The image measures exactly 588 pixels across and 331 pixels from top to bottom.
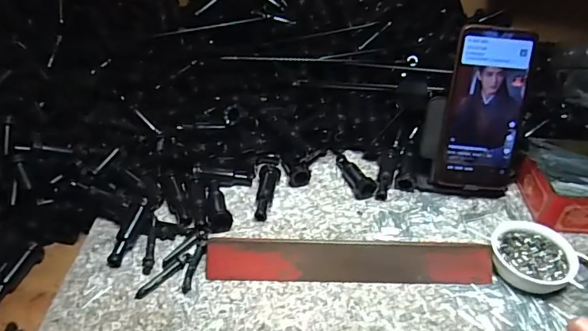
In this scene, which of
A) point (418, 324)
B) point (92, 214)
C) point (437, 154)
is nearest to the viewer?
point (418, 324)

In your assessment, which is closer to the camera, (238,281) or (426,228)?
(238,281)

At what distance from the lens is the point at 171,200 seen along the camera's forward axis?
487 millimetres

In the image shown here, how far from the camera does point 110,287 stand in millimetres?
412

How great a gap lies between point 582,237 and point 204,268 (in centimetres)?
38.9

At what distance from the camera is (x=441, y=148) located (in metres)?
0.508

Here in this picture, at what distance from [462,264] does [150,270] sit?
28.8cm

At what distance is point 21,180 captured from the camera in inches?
18.41

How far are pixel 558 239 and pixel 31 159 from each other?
522mm

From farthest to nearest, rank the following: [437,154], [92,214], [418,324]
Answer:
1. [437,154]
2. [92,214]
3. [418,324]

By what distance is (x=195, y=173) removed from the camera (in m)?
0.506

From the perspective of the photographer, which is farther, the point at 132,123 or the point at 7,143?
the point at 132,123

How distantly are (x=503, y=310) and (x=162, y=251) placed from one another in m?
0.316

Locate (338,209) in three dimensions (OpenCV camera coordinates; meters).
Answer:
(0.048, 0.047, 0.501)

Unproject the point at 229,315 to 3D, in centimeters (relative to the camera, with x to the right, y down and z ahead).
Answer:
(-5.5, 12.7, 39.5)

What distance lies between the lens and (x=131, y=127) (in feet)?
1.791

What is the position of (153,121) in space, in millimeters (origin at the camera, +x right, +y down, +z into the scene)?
(-173, -54, 574)

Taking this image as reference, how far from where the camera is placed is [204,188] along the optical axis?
503 millimetres

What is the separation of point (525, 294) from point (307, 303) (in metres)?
0.197

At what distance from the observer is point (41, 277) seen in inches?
17.75

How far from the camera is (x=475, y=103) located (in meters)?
0.490

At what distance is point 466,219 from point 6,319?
17.80 inches

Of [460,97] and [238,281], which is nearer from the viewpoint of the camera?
[238,281]
